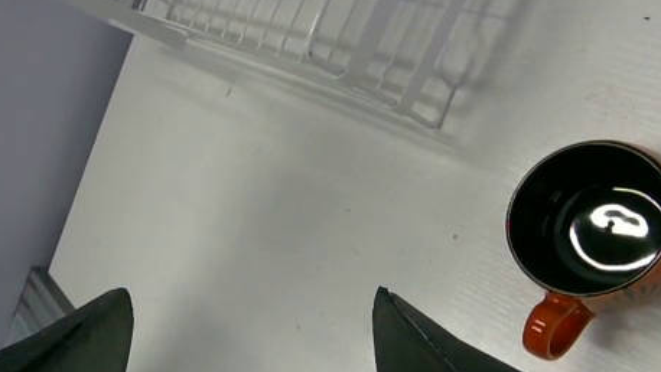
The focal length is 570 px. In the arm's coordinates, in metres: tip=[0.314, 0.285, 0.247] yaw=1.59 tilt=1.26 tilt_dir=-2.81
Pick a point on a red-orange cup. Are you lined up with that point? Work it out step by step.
Red-orange cup: pixel (601, 227)
Spot straight below the gripper: (520, 339)
Offset right in the image ≈ 0.034 m
Offset up in the image ≈ 0.056 m
Image right, in the arm's axes = (cos(yaw), sin(yaw)) = (cos(1.59), sin(1.59)) = (-0.019, 1.000)
Image up, in the arm's axes = (-sin(yaw), cos(yaw)) = (-1.000, -0.019)
Move = offset right × image right + offset up × image up = 0.034 × (-0.019, 1.000) + 0.056 × (-1.000, -0.019) = (-0.057, 0.033) m
New position = tip + move = (0.314, 0.285) + (-0.057, 0.033) = (0.257, 0.318) m
Length of the move = √((-0.057)² + 0.033²) = 0.066 m
Lined up (within 0.02 m)? 0.066 ≥ 0.02, so no
